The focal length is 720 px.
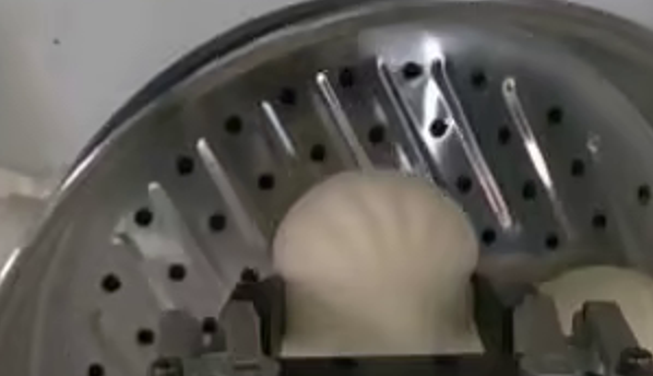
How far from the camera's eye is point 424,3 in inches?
7.64

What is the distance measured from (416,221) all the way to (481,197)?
67 millimetres

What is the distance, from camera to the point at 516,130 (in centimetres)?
28.4

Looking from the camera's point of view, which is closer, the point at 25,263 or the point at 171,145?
the point at 25,263

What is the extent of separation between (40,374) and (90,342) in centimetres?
2.0

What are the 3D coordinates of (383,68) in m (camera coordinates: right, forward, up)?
(0.022, 0.271, 0.045)

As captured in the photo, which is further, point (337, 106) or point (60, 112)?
point (60, 112)

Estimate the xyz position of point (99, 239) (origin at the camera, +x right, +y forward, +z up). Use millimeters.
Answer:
(-83, 269, -18)

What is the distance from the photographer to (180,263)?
27.5 centimetres

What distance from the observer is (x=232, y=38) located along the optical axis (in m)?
0.206

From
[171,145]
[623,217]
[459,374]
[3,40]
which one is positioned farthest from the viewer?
[3,40]

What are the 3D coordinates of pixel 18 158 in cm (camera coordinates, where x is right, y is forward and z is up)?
(-16.8, 40.2, 1.7)

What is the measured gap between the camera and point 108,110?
0.401 m

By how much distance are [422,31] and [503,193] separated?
74 mm

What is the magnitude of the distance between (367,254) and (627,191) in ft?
0.434

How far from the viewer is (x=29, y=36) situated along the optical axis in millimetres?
386

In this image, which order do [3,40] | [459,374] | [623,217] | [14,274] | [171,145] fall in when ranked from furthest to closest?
[3,40], [623,217], [171,145], [14,274], [459,374]

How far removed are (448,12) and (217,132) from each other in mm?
104

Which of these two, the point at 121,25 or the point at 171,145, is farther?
the point at 121,25

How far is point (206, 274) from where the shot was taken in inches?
10.95

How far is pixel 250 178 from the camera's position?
272mm

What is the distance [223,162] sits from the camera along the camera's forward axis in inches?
10.57

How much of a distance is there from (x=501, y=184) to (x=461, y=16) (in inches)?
4.08
